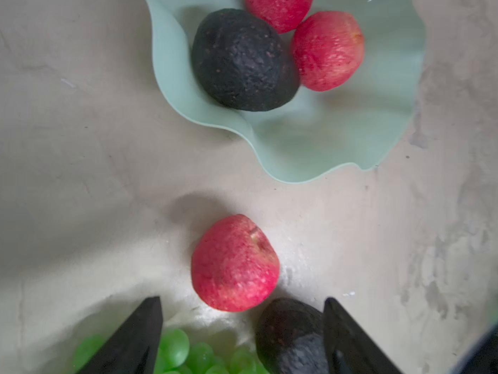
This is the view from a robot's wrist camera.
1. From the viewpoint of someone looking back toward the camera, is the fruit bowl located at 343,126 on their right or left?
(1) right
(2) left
2
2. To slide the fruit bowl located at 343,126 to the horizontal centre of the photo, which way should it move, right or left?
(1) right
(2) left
2
